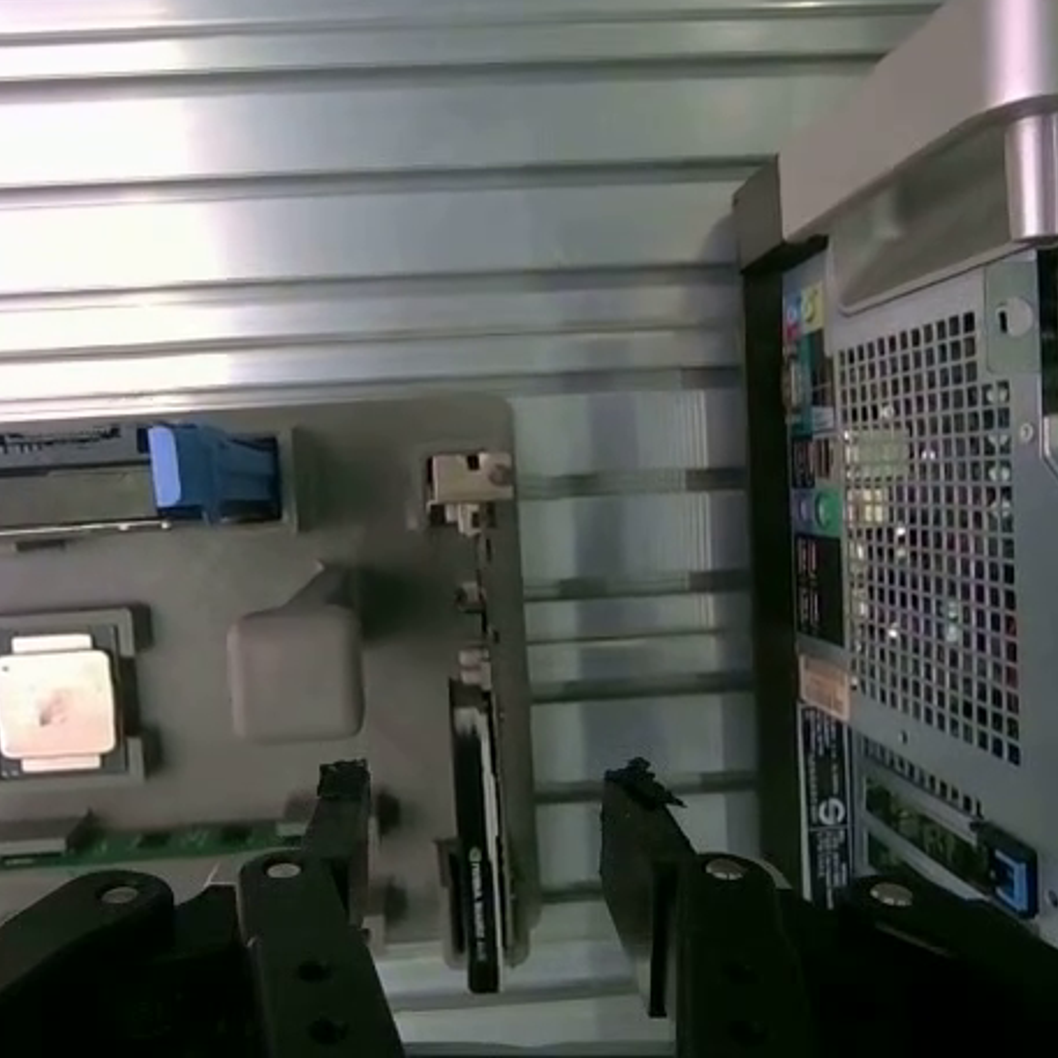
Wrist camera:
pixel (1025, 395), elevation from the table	147 millimetres.
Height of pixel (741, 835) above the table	0 millimetres.
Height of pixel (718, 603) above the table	0 millimetres.
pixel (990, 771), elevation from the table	130 millimetres.
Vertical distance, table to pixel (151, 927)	256 millimetres.
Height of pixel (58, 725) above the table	22 millimetres.
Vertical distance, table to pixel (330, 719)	145 millimetres.
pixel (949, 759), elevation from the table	113 millimetres.
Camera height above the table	348 millimetres.
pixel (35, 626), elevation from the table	19 millimetres.
